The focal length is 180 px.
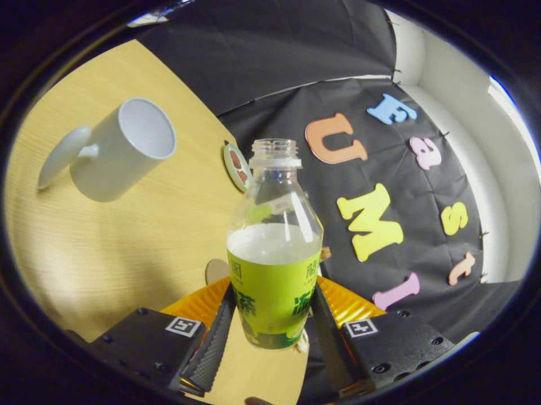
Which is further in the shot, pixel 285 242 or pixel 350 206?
pixel 350 206

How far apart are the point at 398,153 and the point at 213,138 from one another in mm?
901

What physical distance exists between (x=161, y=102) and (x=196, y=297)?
0.446m

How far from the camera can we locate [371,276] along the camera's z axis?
662mm

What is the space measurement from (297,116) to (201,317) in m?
0.996

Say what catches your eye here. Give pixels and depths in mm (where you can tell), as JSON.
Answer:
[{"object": "small round coaster", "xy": [237, 166]}, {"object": "white mug", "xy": [127, 149]}, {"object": "table", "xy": [135, 247], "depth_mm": 165}, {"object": "bottle", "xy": [274, 247], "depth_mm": 88}]

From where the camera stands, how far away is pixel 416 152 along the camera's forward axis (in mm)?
721

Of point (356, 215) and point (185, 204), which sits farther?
point (356, 215)

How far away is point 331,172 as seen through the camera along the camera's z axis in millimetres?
788

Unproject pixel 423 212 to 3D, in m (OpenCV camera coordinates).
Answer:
(0.771, 0.051, 0.668)

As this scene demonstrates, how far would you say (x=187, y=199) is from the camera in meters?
0.334

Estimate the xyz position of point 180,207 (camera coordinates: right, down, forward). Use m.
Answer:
(-0.164, 0.010, 0.302)

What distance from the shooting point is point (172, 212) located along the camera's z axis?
0.273 m

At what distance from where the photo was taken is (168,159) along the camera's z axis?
0.992 feet

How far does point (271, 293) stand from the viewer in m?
0.090

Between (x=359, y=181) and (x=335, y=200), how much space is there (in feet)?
0.525

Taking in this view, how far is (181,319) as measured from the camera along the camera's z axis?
0.061 metres

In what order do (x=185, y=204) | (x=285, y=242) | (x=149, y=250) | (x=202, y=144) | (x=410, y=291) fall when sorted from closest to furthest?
(x=285, y=242) → (x=149, y=250) → (x=185, y=204) → (x=202, y=144) → (x=410, y=291)
